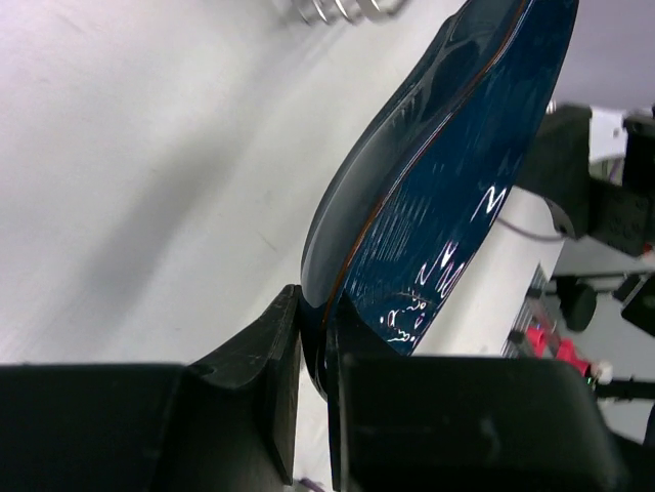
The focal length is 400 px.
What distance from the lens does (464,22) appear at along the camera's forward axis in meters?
0.123

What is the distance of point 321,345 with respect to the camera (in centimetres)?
11.8

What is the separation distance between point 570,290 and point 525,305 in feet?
4.439

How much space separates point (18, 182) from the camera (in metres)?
0.249

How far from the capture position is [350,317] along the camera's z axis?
0.110m

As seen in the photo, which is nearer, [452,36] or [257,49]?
[452,36]

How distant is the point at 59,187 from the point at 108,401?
289 millimetres

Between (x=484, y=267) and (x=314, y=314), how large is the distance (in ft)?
2.214

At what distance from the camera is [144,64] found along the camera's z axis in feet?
0.953

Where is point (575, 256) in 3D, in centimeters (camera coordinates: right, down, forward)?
(132.8, 3.0, 214.5)

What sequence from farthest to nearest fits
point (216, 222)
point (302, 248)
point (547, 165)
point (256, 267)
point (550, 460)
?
point (302, 248) > point (256, 267) > point (216, 222) > point (547, 165) > point (550, 460)

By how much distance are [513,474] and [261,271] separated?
1.216 ft

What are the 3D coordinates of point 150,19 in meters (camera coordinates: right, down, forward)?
(-0.131, -0.169, 0.289)

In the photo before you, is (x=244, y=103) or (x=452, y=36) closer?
(x=452, y=36)

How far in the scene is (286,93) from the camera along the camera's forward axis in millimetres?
381

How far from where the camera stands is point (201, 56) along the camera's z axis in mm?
319

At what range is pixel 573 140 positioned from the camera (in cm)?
24.8
